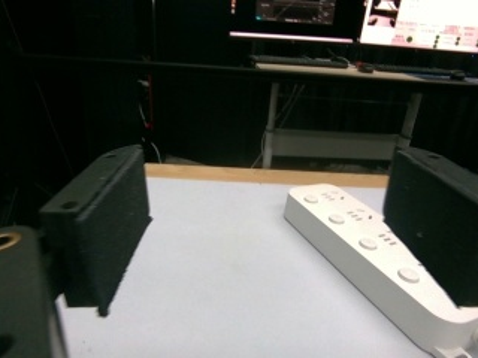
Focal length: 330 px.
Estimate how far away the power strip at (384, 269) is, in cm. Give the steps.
True size ≈ 19.2 cm
Edge pixels: (287, 202), (473, 332)
Size in pixels = √((473 - 287)² + (332 - 202)²) = 227 px
Distance = focal length × true size / size in pixels = 330 × 19.2 / 227 = 27.9 cm
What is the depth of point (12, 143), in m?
1.157
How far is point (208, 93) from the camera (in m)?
2.053
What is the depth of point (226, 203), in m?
0.394
